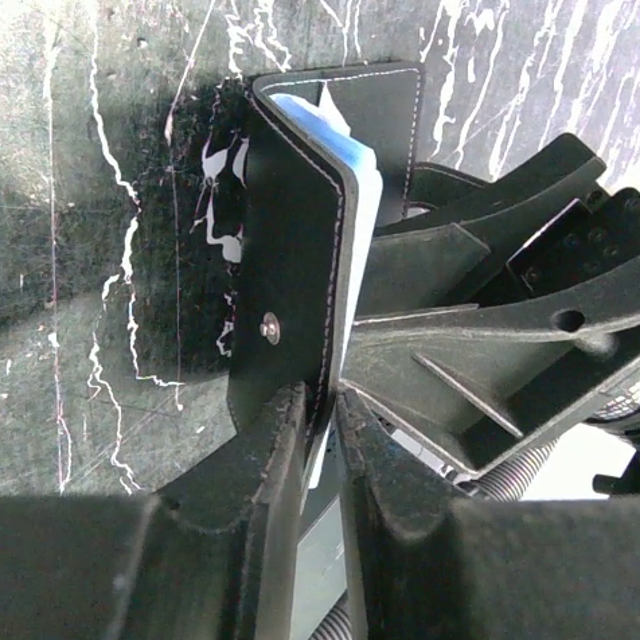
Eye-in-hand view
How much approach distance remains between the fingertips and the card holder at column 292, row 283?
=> 2.2 cm along the approach axis.
